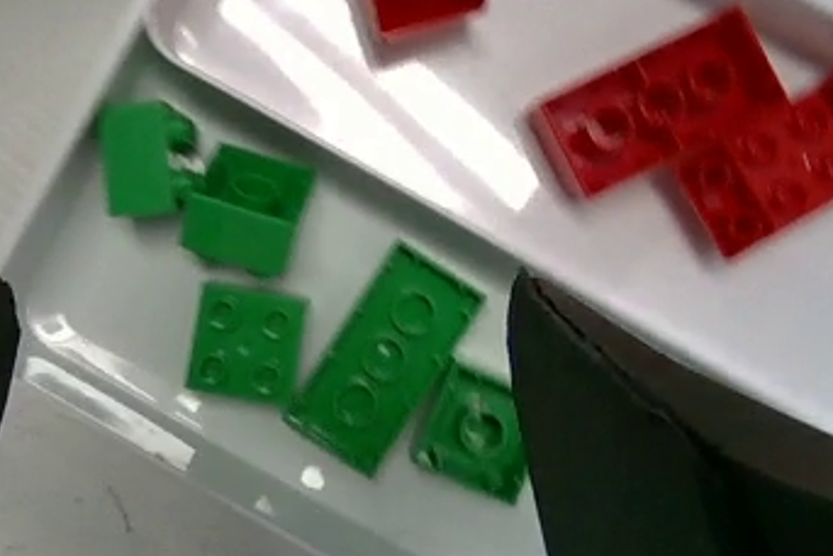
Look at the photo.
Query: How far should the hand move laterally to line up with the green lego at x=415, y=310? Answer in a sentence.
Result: The left/right displacement of the green lego at x=415, y=310 relative to the tool tip is 1.6 in to the right.
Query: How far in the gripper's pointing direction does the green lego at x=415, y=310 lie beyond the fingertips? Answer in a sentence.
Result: Projected onto the approach axis, the distance from the fingertips to the green lego at x=415, y=310 comes to 2.8 in.
